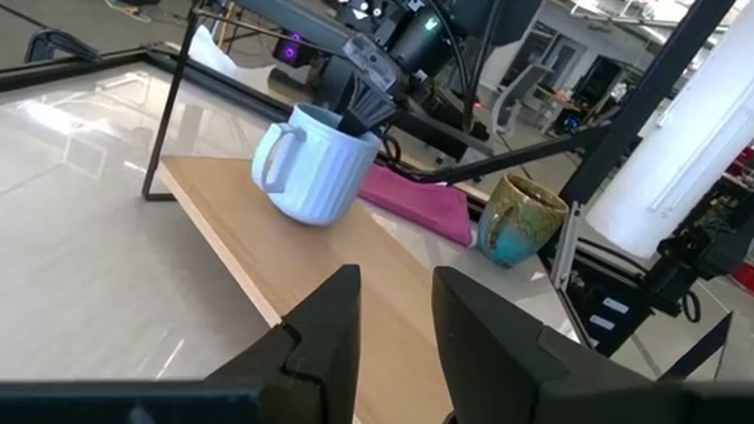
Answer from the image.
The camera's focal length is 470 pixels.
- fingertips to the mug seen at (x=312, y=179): 11.5 inches
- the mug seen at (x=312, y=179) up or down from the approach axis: down
